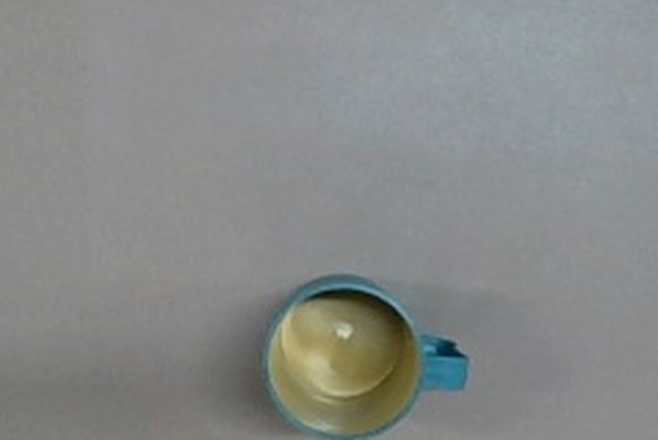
- Does the cup fit in 20 cm of space side to side? True or false?
= true
